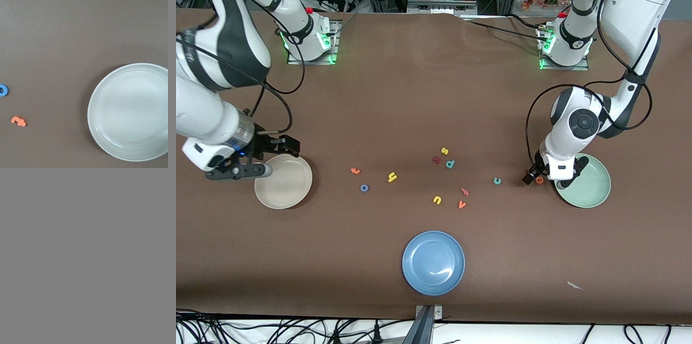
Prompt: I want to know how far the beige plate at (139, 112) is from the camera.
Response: 17.3 in

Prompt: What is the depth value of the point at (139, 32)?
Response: 16.6 in

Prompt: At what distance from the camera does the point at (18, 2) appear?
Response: 16.2 in

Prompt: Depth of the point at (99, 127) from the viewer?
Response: 17.2 in

